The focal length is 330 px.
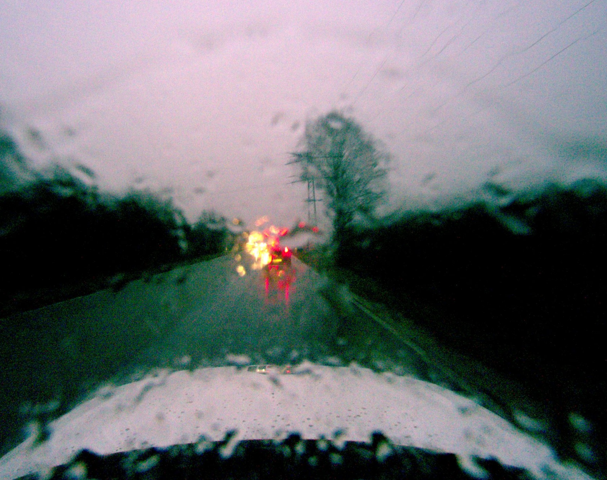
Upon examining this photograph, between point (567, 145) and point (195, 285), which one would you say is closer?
point (567, 145)

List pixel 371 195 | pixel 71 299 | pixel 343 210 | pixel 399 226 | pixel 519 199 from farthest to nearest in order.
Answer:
pixel 343 210 > pixel 371 195 > pixel 399 226 > pixel 71 299 > pixel 519 199

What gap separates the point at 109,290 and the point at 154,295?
2341mm

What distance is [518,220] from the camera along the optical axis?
7.34m

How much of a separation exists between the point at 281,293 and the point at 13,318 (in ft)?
40.7

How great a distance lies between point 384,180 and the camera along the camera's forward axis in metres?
25.5

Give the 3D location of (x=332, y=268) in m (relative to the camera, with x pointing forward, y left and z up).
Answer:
(17.20, -1.46, -1.47)

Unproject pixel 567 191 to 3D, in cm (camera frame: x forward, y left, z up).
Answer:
(587, -431, 79)

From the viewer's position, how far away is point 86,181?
1782 cm

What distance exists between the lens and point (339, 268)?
56.3ft

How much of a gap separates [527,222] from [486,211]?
0.84 meters

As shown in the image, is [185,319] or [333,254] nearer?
[185,319]

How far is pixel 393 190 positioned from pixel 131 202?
19.2 m

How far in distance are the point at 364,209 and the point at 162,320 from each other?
22.9 meters

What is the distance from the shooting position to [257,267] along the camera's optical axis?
57.4 ft

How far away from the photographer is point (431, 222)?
9106mm

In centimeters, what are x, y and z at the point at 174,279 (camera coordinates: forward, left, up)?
(1323, 548, -167)

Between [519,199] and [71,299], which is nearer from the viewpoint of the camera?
[519,199]

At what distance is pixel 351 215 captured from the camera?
26121mm

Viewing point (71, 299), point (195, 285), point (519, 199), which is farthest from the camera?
point (195, 285)

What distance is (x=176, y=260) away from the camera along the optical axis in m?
31.2

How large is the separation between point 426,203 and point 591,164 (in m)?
6.40

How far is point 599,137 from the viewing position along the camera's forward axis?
226 inches
